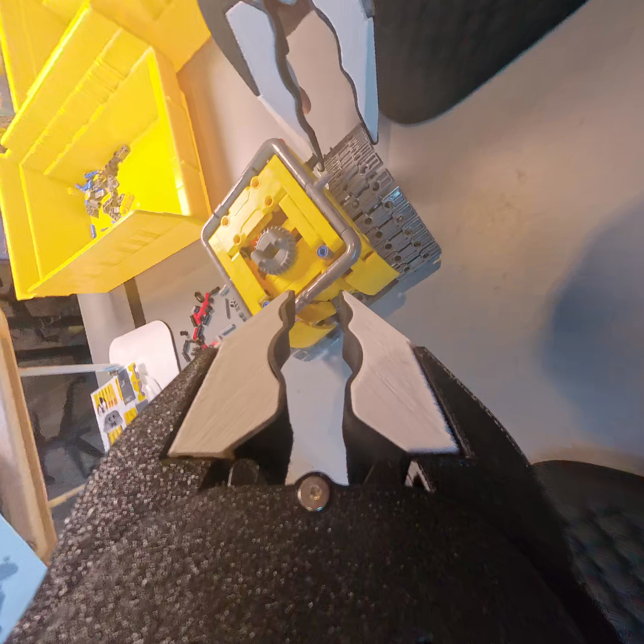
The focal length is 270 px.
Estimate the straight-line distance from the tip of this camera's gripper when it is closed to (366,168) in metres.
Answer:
0.10

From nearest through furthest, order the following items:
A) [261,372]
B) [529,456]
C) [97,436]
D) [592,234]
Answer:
[261,372]
[592,234]
[529,456]
[97,436]

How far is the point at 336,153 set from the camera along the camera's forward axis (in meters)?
0.20

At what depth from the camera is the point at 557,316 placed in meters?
0.20

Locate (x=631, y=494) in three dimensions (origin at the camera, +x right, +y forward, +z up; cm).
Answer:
(19.3, 16.8, -10.8)

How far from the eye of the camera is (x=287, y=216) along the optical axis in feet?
0.52

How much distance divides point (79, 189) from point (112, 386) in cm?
33.7

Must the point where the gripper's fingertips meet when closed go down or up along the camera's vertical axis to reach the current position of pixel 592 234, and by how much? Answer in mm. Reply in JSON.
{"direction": "up", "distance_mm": 45}

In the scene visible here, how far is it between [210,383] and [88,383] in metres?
2.37

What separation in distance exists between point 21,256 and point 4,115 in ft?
0.72

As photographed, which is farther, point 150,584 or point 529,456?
point 529,456

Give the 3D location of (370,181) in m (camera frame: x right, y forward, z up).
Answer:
(0.033, 0.185, 0.096)

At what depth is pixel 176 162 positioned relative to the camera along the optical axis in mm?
289

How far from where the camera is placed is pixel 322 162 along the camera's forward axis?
0.705 ft

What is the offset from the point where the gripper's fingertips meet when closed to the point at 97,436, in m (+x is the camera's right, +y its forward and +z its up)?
(-1.468, 1.614, -0.766)

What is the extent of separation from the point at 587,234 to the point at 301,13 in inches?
10.24

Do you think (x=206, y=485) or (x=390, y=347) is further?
(x=390, y=347)

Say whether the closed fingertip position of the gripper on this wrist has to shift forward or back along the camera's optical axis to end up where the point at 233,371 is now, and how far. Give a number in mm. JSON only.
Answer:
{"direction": "back", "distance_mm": 67}

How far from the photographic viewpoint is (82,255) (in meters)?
0.29

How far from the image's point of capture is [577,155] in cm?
18.5

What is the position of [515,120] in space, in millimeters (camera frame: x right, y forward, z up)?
(143, 200, 149)

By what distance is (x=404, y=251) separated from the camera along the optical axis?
0.654ft

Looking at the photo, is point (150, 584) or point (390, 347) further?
point (390, 347)

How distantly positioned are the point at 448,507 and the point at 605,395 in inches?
8.58

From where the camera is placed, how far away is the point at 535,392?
0.664 ft

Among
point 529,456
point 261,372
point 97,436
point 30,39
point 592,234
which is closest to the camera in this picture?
point 261,372

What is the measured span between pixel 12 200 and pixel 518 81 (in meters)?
0.61
